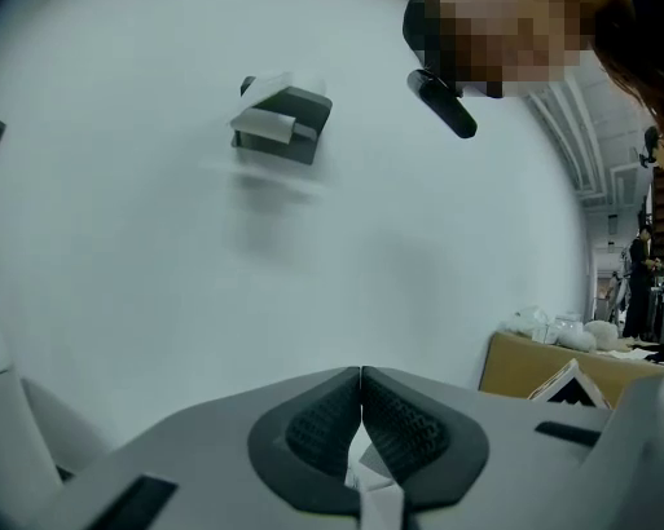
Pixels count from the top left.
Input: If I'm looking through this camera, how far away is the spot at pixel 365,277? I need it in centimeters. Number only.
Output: 43.4
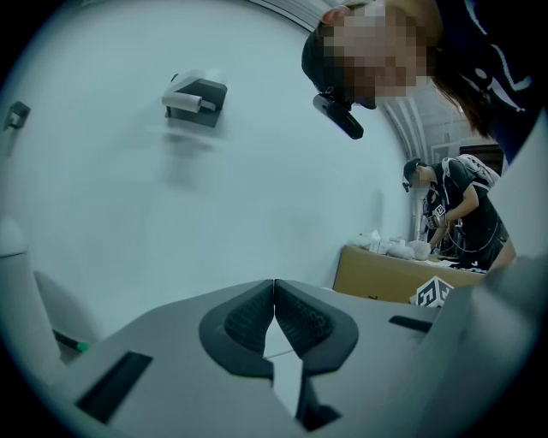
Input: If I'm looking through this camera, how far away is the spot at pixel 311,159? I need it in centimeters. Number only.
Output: 54.3
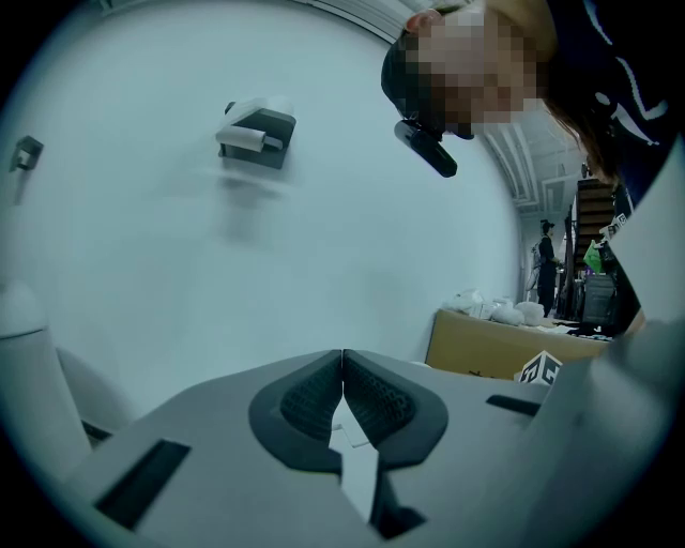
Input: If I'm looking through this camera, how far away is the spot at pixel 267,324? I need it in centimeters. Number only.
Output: 39.2
